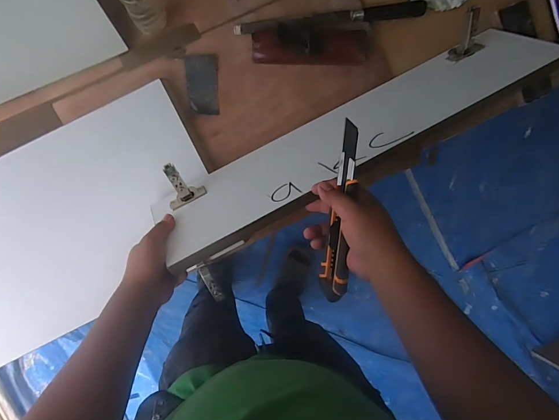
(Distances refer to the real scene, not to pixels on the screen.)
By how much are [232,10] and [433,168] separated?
3.174 ft

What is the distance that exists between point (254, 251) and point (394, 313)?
0.875 metres

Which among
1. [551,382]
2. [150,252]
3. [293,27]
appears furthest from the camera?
[551,382]

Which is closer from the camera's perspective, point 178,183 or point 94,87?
point 178,183

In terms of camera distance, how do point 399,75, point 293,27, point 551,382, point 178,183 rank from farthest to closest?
point 551,382, point 399,75, point 293,27, point 178,183

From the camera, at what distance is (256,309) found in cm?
123.6

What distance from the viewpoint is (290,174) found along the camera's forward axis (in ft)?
1.711

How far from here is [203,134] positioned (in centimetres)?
58.8

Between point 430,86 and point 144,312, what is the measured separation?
1.858 feet

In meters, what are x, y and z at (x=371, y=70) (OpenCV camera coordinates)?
(0.163, -0.248, 0.627)

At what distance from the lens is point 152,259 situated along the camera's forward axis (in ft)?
1.447

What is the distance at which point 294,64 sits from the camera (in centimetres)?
59.7

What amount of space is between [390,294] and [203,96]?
0.440 m

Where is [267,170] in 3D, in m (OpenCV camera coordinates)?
(-0.021, -0.063, 0.537)

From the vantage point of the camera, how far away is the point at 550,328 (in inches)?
52.63

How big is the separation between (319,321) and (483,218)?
73.3 centimetres

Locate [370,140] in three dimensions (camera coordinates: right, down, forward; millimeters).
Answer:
(134, -102, 517)

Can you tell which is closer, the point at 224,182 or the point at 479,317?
the point at 224,182

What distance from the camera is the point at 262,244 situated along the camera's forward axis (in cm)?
122.0

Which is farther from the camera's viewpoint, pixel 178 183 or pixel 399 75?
pixel 399 75

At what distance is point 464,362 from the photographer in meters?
0.337

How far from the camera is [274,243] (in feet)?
3.814

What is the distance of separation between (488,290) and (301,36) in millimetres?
1255
